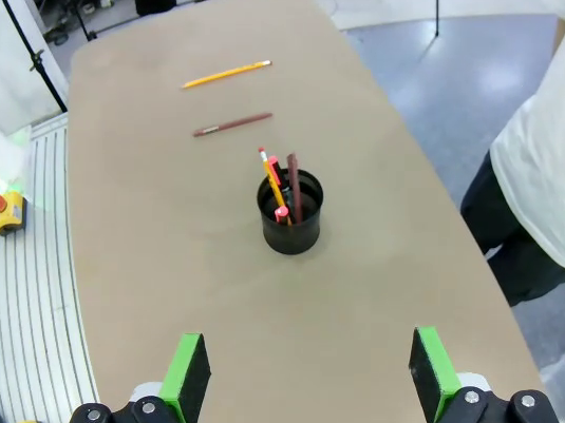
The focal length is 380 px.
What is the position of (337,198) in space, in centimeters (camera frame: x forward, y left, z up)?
(57.9, -8.3, 2.0)

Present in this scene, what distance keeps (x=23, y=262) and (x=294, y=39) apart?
0.753 meters

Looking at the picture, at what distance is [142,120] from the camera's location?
67.5 cm

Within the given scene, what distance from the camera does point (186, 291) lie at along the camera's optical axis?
20.54 inches

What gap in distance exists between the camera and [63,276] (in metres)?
0.678

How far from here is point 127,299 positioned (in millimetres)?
519

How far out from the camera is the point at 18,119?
5.761ft

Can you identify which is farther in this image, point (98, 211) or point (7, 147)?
point (7, 147)

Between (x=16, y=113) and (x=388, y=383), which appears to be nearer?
(x=388, y=383)

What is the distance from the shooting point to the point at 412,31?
7.233ft

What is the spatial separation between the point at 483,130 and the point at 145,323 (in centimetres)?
190.8

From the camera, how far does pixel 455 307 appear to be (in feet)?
1.607

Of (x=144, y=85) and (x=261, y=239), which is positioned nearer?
(x=261, y=239)

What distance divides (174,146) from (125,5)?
247.3 centimetres

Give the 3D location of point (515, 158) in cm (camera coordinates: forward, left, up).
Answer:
(61.7, -43.1, 10.4)

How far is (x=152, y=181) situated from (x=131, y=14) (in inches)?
92.38

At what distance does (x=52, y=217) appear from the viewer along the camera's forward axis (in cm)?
74.2
